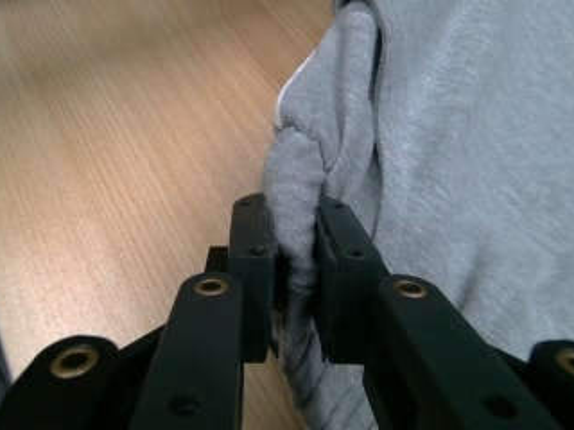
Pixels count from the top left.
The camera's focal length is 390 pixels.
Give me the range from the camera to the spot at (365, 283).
approximately 7.8 cm
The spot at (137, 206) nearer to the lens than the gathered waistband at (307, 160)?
nope
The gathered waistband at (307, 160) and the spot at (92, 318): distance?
approximately 8.1 cm
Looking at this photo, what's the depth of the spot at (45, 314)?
approximately 11.4 cm
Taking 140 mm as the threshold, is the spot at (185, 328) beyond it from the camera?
nope
